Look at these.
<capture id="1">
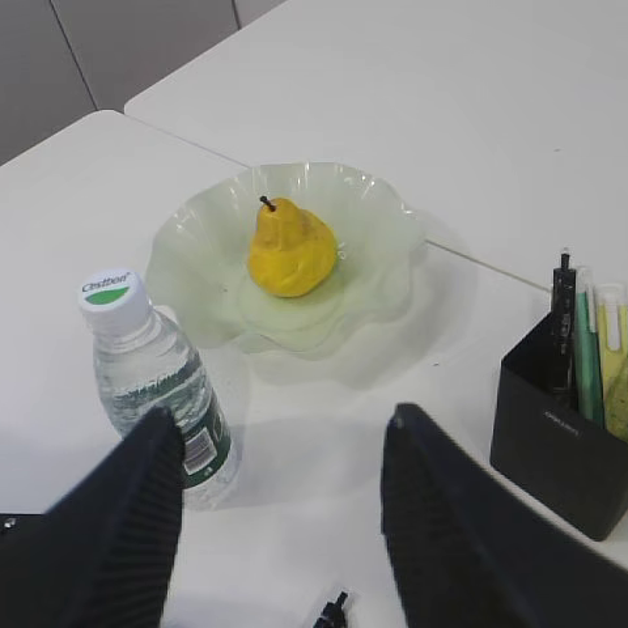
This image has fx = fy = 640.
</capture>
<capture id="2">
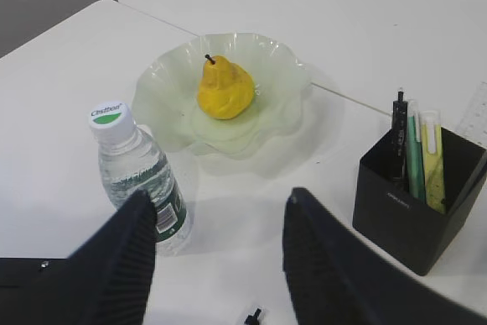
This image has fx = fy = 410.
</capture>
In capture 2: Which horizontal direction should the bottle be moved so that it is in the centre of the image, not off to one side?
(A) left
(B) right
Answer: (B) right
